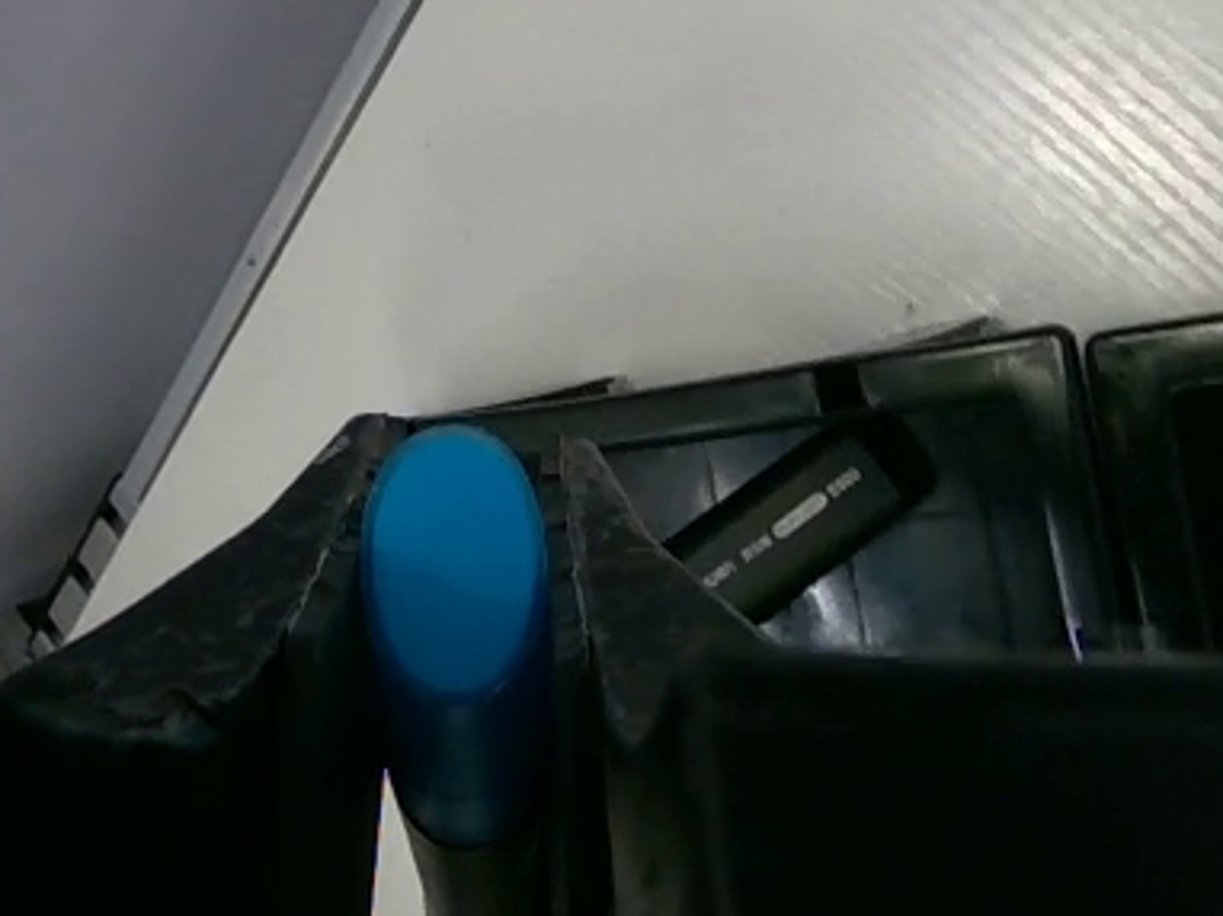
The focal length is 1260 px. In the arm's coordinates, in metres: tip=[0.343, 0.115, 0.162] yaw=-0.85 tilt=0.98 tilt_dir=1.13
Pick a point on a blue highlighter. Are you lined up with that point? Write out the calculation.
Blue highlighter: pixel (449, 530)
Spot straight below the gripper: (703, 414)
Gap right in the image ≈ 0.020 m, after correcting for the viewing angle (in raw pixels, the point is left of the landing spot)
Gap up in the image ≈ -0.002 m
Image right, in the arm's axes = (cos(yaw), sin(yaw)) = (cos(-0.85), sin(-0.85)) = (0.660, -0.751)
Image up, in the arm's axes = (-sin(yaw), cos(yaw)) = (0.751, 0.660)
Move = gap right · image right + gap up · image up = 0.020 · (0.660, -0.751) + (-0.002) · (0.751, 0.660) = (0.012, -0.016) m
Goal = tip + move = (0.343, 0.115) + (0.012, -0.016) = (0.355, 0.099) m
Distance to move = √(0.012² + (-0.016)²) = 0.02000 m
Lined up (within 0.02 m)? 0.02000 ≥ 0.02, so no
